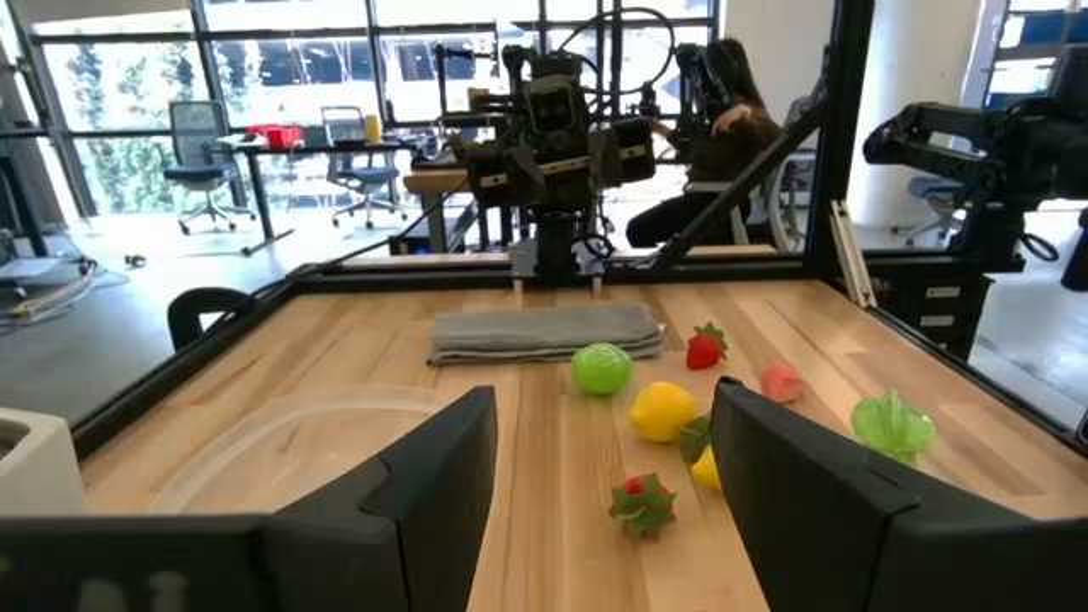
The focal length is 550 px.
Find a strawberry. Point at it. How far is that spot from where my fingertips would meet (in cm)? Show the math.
Where the fingertips would meet: pixel (600, 408), depth ≈ 11.0 cm
Strawberry: pixel (708, 345), depth ≈ 51.4 cm
Forward = object depth - fingertip depth = 51.4 - 11.0 = 40.4 cm
Right of the fingertips ≈ 13.8 cm
Down from the fingertips ≈ 1.3 cm
Distance = √(forward² + right² + down²) = √(40.4² + 13.8² + 1.3²) = 42.7 cm
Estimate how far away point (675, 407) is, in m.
0.397
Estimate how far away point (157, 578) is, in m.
0.036
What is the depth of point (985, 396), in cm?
45.6
